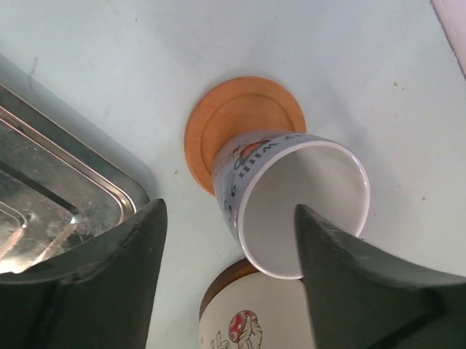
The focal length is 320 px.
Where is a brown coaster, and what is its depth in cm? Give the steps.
Position in the image: (248, 104)
Endpoints: (187, 159), (286, 91)
Apparent span = sqrt((286 - 187)**2 + (159 - 91)**2) = 120 px
Physical span ~ 8.4 cm
Depth = focal length * physical span / apparent span = 320 * 8.4 / 120 = 22.4 cm
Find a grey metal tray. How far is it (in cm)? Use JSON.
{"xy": [25, 194], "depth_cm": 19.6}
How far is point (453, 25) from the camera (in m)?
0.241
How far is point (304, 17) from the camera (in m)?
0.212
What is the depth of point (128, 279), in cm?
10.4
